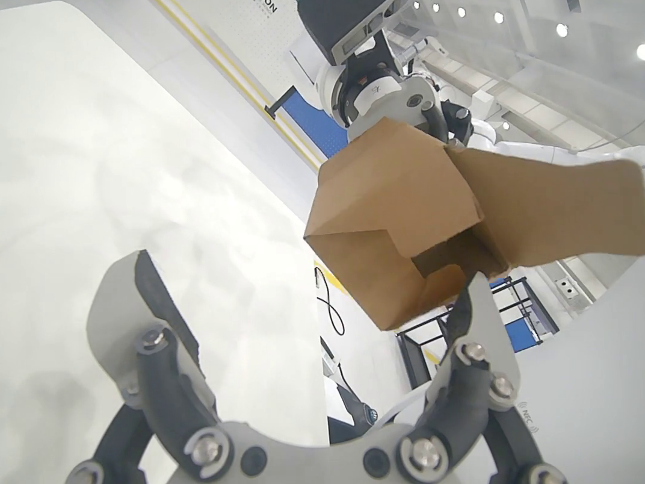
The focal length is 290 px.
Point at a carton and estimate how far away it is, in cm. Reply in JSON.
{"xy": [387, 219], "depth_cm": 12.8}
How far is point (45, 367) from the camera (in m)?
0.193
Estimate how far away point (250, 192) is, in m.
0.563
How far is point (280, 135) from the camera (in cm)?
282.4
